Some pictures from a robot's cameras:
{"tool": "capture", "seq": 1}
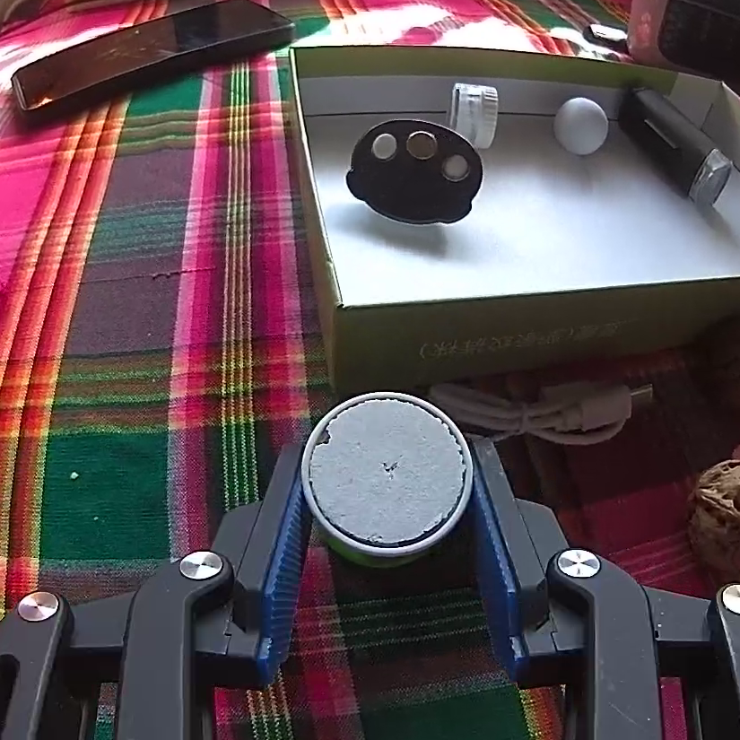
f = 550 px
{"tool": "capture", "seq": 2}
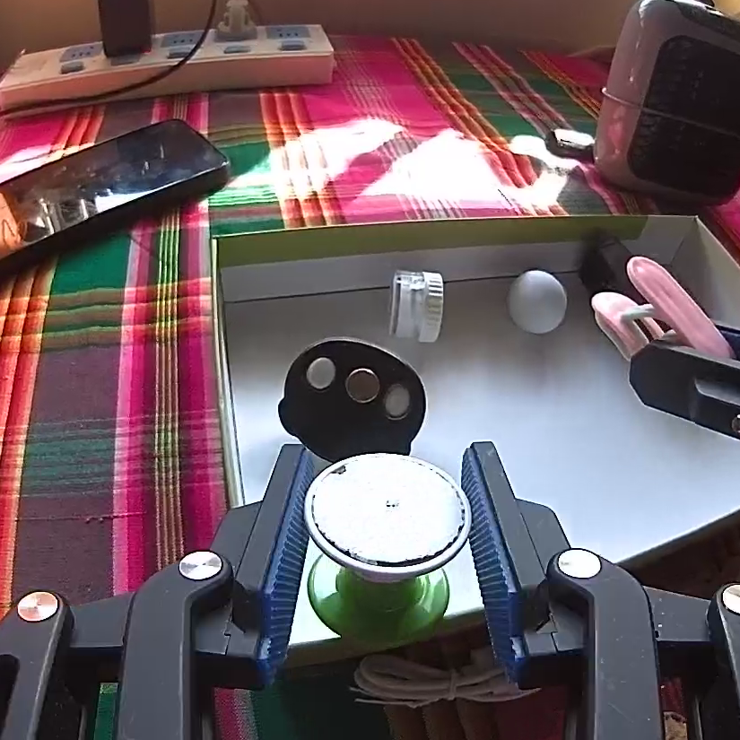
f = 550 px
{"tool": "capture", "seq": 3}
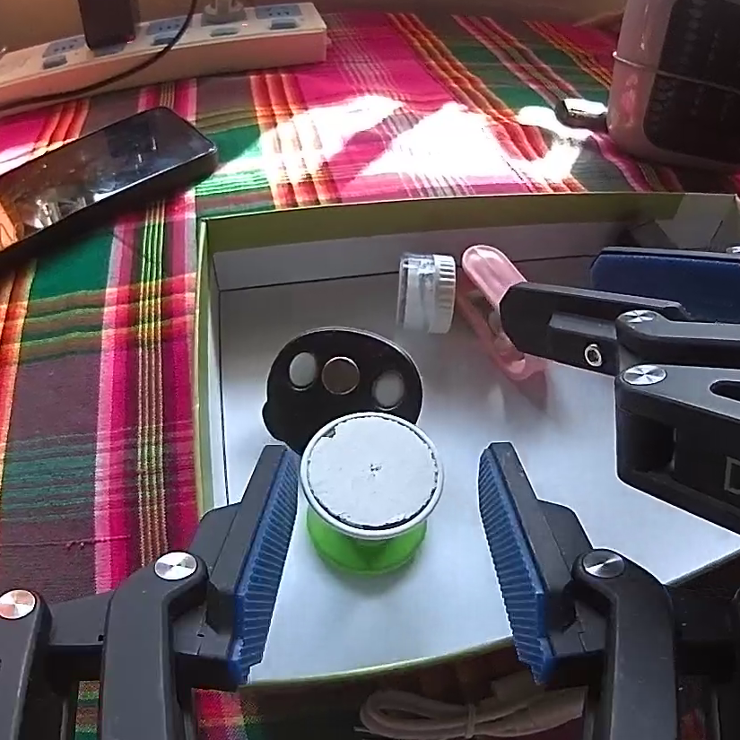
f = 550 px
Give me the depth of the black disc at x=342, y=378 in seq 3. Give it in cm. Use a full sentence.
The photo places the black disc at x=342, y=378 in seq 3 at a depth of 15.3 centimeters.
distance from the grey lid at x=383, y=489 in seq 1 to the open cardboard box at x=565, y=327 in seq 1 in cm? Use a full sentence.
A string stretched from the grey lid at x=383, y=489 in seq 1 to the open cardboard box at x=565, y=327 in seq 1 would measure 7.0 centimeters.
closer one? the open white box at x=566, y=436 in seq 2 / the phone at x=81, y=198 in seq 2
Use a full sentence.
Looking at the open white box at x=566, y=436 in seq 2 and the phone at x=81, y=198 in seq 2, the camera sits closer to the open white box.
